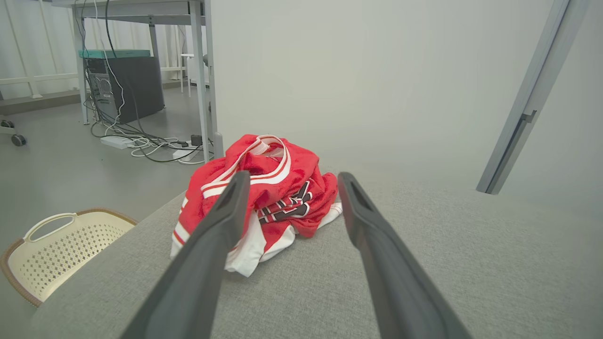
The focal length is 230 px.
Weighing pixel (225, 297) against pixel (116, 179) for camera distance, the nearer is pixel (225, 297).
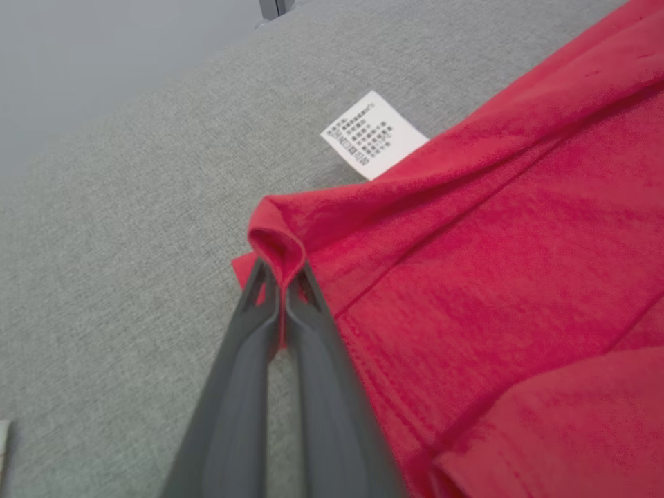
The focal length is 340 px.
Weighing pixel (112, 66) against pixel (98, 369) for camera distance, the nearer is pixel (98, 369).
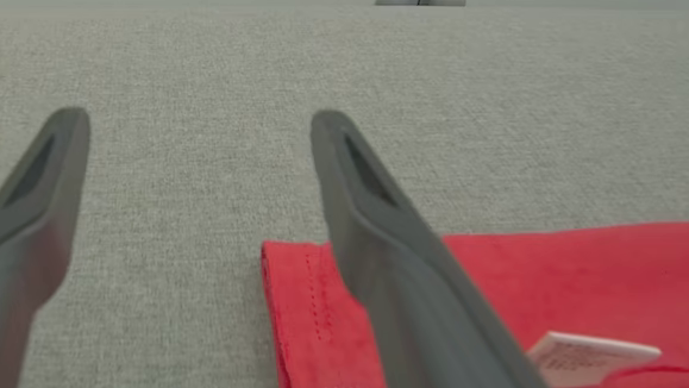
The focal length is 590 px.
Weighing pixel (299, 321) against pixel (521, 42) for camera distance, the nearer is pixel (299, 321).
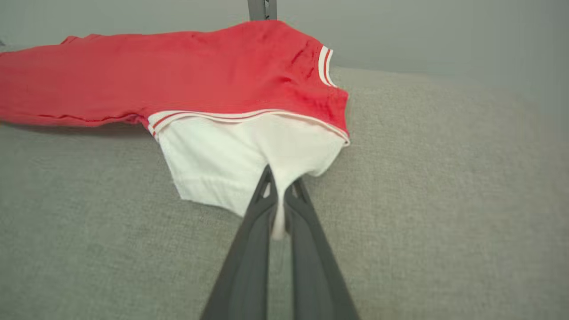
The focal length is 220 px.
Weighing pixel (162, 220) against pixel (75, 66) for camera distance, the nearer is pixel (162, 220).
